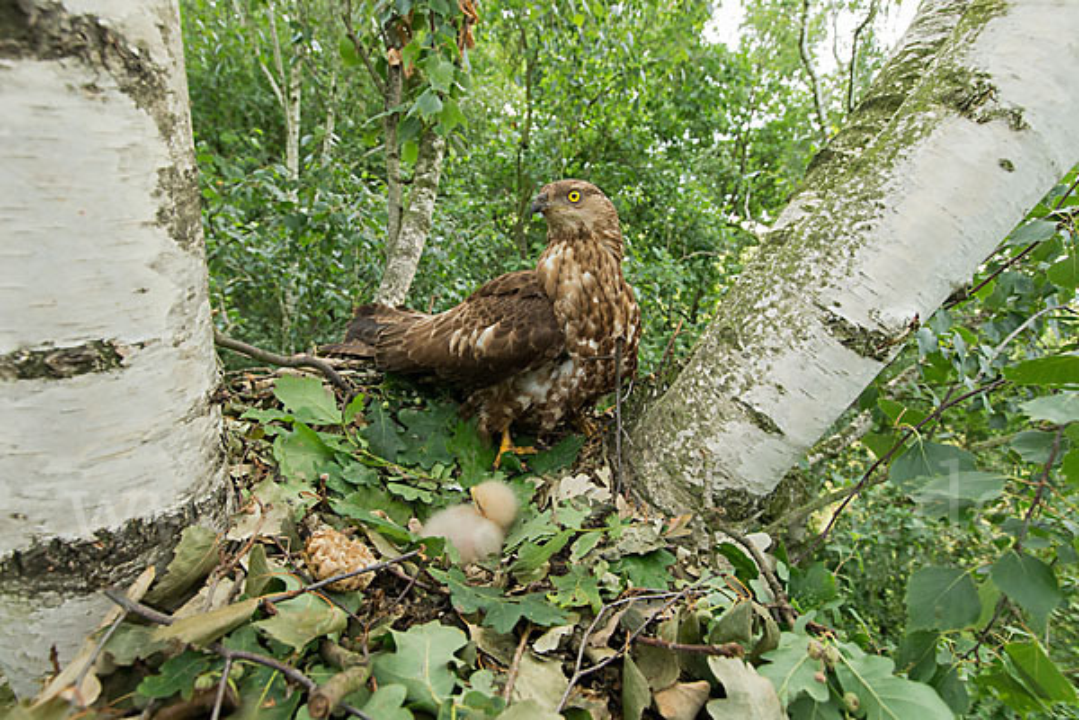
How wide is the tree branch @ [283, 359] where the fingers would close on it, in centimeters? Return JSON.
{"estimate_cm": 1.2}
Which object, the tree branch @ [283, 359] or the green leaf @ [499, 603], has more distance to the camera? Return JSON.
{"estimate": "tree branch"}
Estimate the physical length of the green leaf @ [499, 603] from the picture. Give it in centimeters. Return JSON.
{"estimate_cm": 11.2}
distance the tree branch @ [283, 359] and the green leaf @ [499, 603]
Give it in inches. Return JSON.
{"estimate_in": 12.7}
